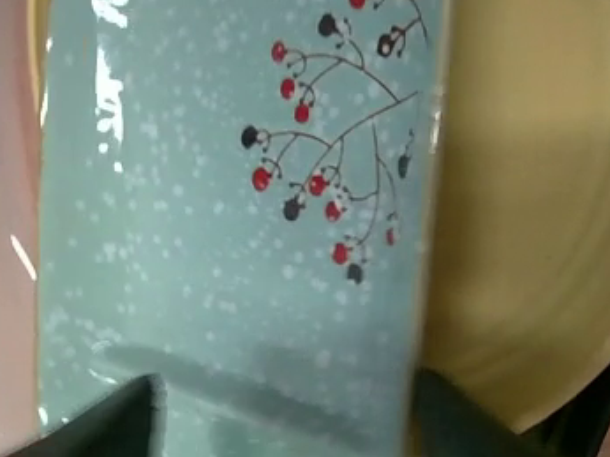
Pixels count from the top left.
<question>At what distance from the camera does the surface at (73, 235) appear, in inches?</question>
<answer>about 8.0 inches</answer>
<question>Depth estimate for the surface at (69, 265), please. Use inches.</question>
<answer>about 8.0 inches</answer>
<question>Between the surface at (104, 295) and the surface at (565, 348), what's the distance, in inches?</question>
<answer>about 4.9 inches</answer>
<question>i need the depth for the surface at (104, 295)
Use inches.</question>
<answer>about 7.8 inches</answer>
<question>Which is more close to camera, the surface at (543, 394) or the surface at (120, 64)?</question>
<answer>the surface at (543, 394)</answer>
